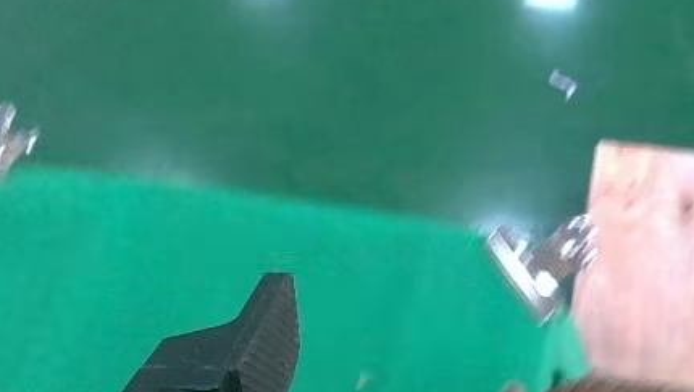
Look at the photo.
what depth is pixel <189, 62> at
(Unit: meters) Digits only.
0.752

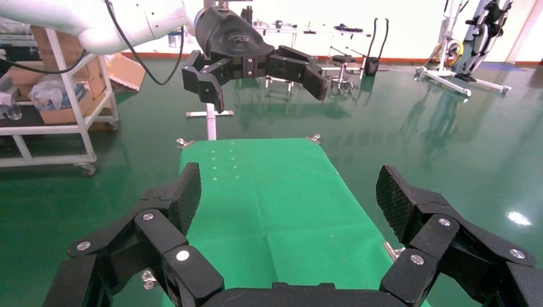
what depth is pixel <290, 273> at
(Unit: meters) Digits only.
0.728

